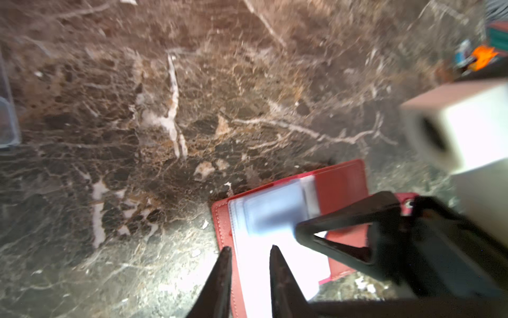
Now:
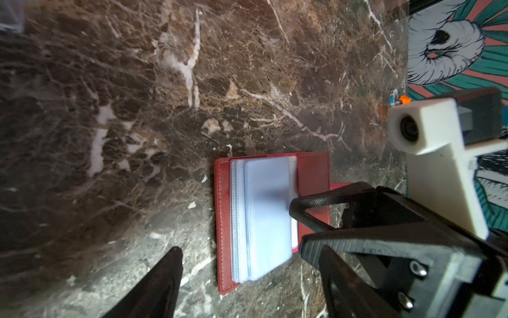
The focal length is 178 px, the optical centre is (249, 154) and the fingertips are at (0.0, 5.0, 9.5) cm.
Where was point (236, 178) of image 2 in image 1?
[237, 218]
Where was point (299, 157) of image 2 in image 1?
[317, 175]
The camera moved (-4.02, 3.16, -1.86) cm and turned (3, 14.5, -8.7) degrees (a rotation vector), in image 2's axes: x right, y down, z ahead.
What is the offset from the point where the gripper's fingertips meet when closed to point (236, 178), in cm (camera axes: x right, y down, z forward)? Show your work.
In image 1: (237, 218)
Lens distortion: small
Without the rotation = (237, 218) rotated by (-3, -14.5, 8.7) degrees = (178, 227)
Shift in x = 178 - 236 = -58 px
Pixels from centre = 178 - 249 = -71 px
Depth = (focal length · move right - pixels from centre · move ahead) / shift = (178 · (-4.02) - (-71) · (-1.86)) / (-58) = (-715.56 - 132.06) / (-58) = -847.62 / (-58) = 14.6 cm
Right of the camera ≈ -1.1 cm
Down from the camera ≈ 1.8 cm
Offset = (right, down, depth) - fingertips = (-1.1, 1.8, 14.6) - (0.0, 5.0, 9.5) = (-1.1, -3.2, 5.1) cm
Between the fingers? no
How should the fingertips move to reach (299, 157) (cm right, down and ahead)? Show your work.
In image 1: (317, 175)
Lens distortion: small
Without the rotation = (317, 175) rotated by (-3, -14.5, 8.7) degrees = (265, 189)
Shift in x = 265 - 299 = -34 px
Pixels from centre = 265 - 249 = 16 px
Depth = (focal length · move right - pixels from centre · move ahead) / shift = (178 · (-4.02) - 16 · (-1.86)) / (-34) = (-715.56 - (-29.76)) / (-34) = -685.8 / (-34) = 20.2 cm
Right of the camera = (x - centre x) · depth / focal length = (299 - 249) · 20.2 / 178 = 5.7 cm
Down from the camera = (y - centre y) · depth / focal length = (157 - 154) · 20.2 / 178 = 0.3 cm
Offset = (right, down, depth) - fingertips = (5.7, 0.3, 20.2) - (0.0, 5.0, 9.5) = (5.7, -4.7, 10.7) cm
Between the fingers? no
